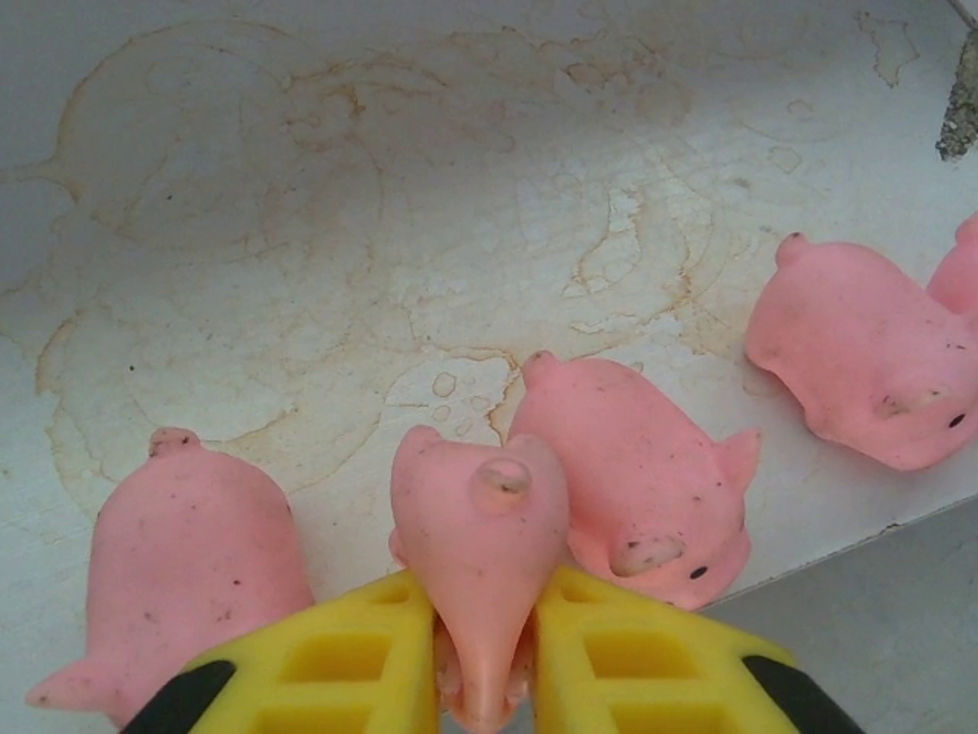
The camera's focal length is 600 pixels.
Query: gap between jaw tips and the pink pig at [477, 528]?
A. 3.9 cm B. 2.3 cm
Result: B. 2.3 cm
